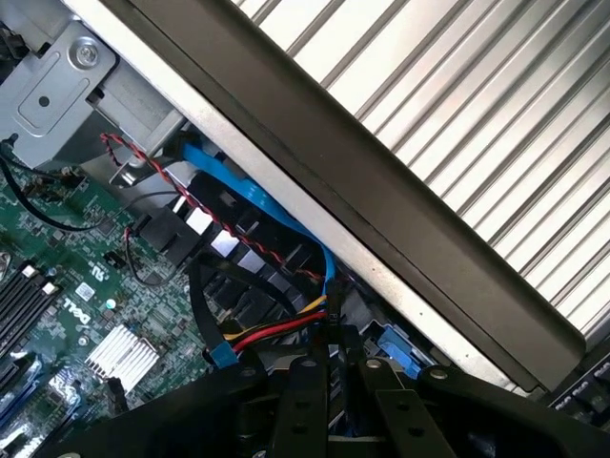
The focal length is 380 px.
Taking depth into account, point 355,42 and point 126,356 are 32.8cm apart.
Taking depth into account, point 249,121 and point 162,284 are 20.2cm apart.
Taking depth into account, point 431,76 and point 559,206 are 16.2cm apart.
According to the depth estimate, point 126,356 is 31.2cm from the camera.
